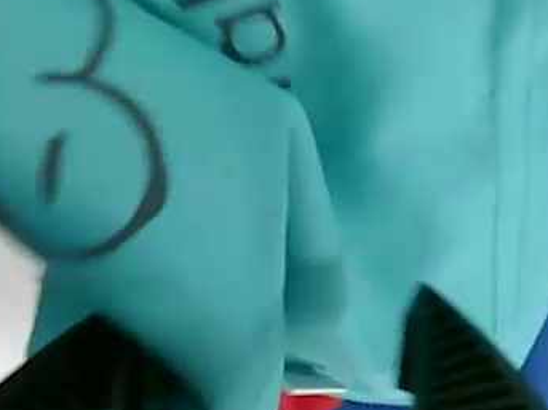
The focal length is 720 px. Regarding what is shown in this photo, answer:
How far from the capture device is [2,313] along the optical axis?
24.3 cm

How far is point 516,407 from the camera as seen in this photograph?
0.10 metres

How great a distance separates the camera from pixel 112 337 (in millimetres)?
114

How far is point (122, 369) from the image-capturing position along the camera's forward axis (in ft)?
0.35

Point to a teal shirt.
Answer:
[342,63]

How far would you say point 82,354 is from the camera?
10.8cm

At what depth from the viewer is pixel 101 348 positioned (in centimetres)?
11.1

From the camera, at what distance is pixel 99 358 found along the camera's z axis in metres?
0.11
